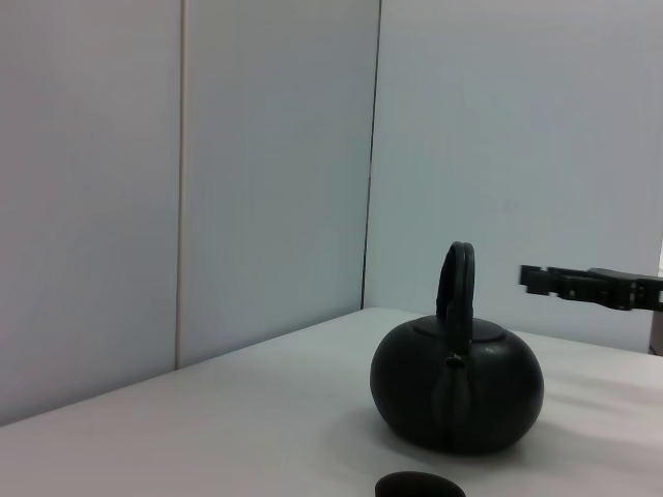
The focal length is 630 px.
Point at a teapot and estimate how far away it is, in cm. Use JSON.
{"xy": [457, 389], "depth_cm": 45.0}
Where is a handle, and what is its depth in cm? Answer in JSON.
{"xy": [455, 285], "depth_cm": 45.8}
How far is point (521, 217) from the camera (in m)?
0.883
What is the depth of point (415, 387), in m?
0.463
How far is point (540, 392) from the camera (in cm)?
47.1
